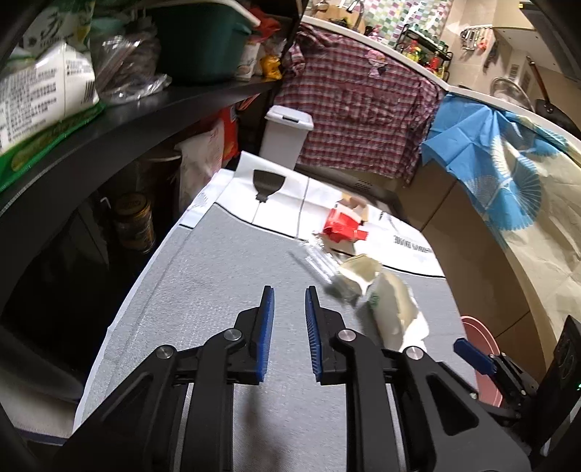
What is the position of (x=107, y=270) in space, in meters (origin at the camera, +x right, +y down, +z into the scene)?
(-0.324, 0.060, 0.293)

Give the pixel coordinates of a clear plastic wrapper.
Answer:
(320, 263)

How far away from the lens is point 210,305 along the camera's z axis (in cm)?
20.3

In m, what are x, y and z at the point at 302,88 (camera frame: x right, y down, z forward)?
(0.053, -0.683, 0.871)

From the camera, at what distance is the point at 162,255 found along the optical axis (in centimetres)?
21.8

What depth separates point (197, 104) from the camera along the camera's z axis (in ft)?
0.79

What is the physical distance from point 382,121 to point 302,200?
0.87 meters

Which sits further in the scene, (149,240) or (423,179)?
(423,179)

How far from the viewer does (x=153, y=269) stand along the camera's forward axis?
20.1 centimetres

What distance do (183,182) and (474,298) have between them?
0.88m

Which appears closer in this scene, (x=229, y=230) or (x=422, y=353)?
(x=422, y=353)

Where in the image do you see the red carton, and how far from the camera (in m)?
[341, 227], 0.303 m

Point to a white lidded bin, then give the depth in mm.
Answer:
[287, 136], 832 mm

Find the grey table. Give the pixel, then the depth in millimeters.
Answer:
[203,291], 210 millimeters

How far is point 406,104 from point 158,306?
119.4 centimetres

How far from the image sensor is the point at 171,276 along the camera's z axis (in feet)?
0.67

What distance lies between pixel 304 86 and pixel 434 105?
648 millimetres

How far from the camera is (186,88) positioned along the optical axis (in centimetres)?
25.5

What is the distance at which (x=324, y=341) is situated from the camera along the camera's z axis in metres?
0.08

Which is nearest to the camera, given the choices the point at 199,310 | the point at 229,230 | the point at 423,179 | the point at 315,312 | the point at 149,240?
the point at 315,312

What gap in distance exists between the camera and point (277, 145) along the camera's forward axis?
858 mm
